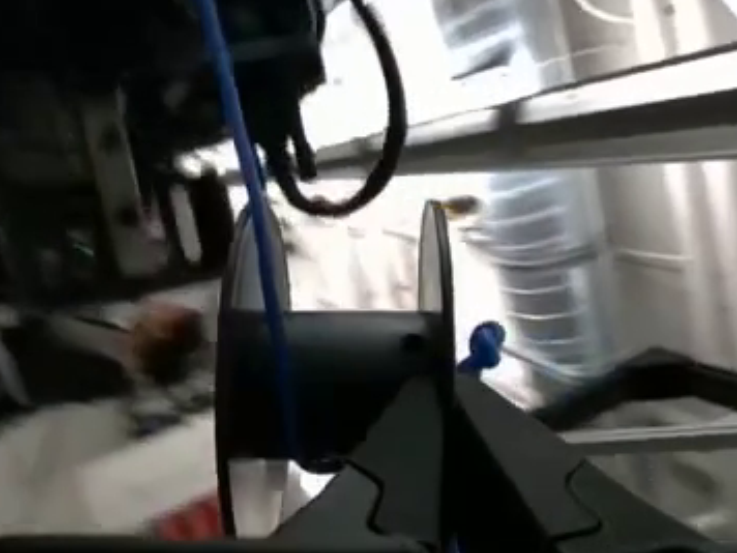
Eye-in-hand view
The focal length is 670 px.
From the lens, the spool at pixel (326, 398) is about 0.125 m away.
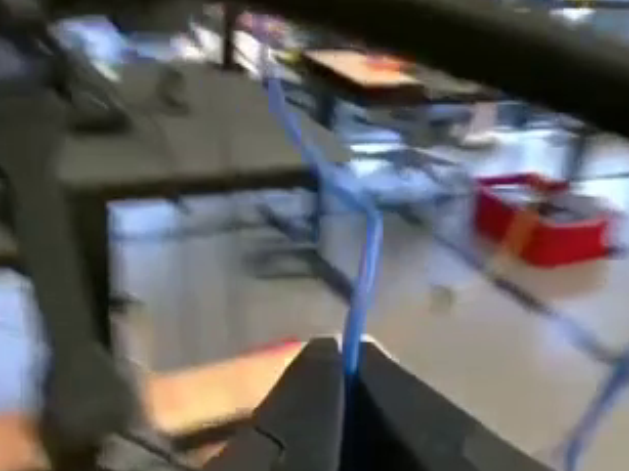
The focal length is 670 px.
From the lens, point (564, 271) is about 2.841 m away.
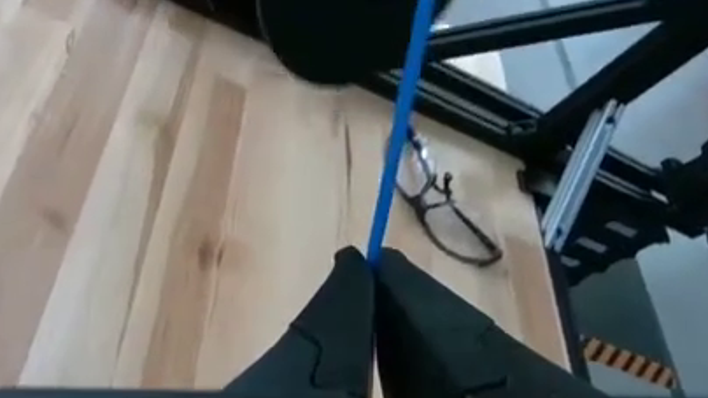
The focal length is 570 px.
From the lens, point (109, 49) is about 0.350 m away.
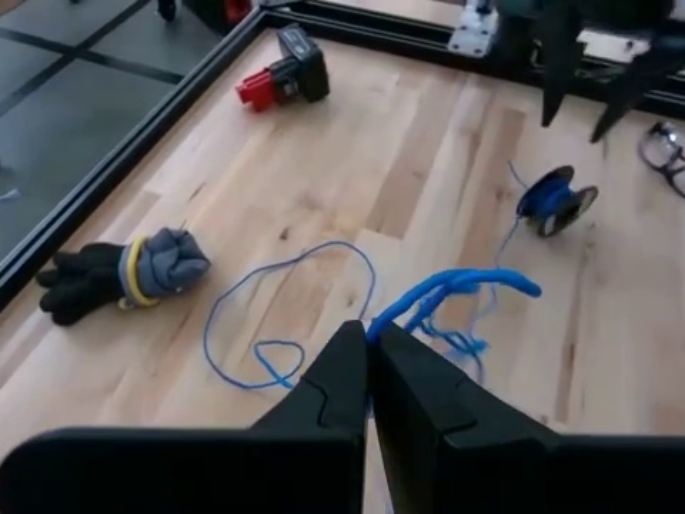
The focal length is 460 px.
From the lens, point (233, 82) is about 0.629 m away.
